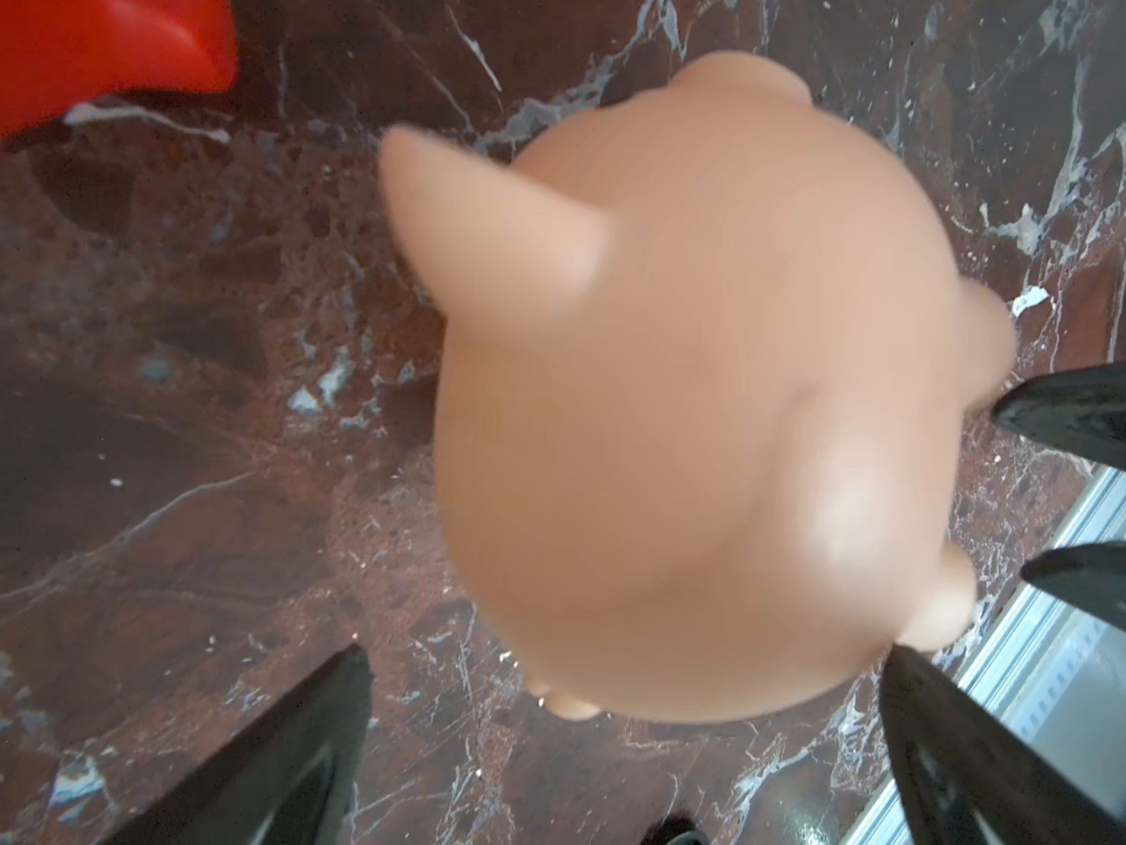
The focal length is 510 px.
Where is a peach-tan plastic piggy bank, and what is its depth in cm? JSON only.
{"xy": [724, 351], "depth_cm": 6.6}
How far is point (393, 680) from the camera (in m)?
0.16
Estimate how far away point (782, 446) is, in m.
0.07
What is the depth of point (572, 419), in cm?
7.0
